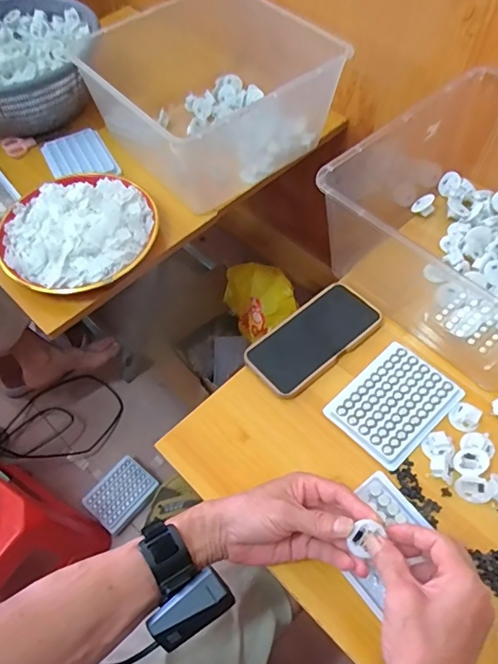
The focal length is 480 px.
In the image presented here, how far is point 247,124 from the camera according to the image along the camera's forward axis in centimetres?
70.3

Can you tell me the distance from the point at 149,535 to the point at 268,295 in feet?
1.869

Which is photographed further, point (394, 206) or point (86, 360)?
point (86, 360)

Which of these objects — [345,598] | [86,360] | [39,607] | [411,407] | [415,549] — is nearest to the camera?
[39,607]

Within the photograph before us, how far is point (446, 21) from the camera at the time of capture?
1.935 feet

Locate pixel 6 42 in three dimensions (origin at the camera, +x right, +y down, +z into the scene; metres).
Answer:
(-0.347, -0.409, 0.709)

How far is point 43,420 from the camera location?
3.212ft

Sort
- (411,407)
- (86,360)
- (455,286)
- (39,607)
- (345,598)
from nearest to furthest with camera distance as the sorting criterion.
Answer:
(39,607) < (345,598) < (411,407) < (455,286) < (86,360)

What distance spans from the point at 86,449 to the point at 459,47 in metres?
0.889

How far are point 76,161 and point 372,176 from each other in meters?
0.438

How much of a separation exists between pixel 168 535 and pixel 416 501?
0.809 feet

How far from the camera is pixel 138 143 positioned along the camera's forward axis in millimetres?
690

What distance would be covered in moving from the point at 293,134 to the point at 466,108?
0.227 meters

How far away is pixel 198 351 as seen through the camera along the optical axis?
3.410 ft

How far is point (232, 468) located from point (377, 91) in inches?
22.65

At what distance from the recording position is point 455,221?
644mm

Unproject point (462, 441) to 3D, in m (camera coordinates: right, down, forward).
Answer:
(0.223, 0.116, 0.501)

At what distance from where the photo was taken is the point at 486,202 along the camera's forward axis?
640 millimetres

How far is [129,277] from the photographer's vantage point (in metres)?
0.631

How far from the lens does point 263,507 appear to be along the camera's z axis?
1.323ft

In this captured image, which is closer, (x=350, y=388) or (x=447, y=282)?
(x=350, y=388)

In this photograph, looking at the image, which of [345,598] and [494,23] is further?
[494,23]

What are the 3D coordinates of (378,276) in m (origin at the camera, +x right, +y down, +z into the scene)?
(0.160, -0.066, 0.605)
